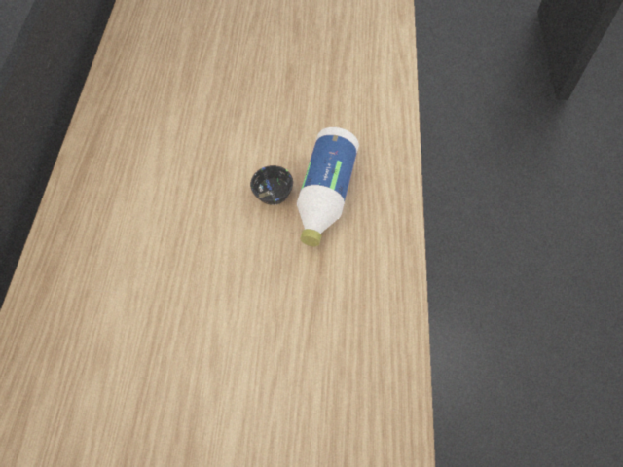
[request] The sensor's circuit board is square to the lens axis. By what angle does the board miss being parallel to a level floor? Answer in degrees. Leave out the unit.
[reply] 29
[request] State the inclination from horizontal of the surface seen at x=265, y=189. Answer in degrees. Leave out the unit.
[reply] 1
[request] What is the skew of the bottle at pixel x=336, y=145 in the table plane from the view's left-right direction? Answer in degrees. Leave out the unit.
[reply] 76
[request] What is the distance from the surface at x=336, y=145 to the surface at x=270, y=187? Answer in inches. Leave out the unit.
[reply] 5
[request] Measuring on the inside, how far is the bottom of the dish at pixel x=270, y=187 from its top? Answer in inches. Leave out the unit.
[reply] 1
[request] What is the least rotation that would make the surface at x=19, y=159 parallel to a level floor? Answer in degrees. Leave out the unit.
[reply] 90
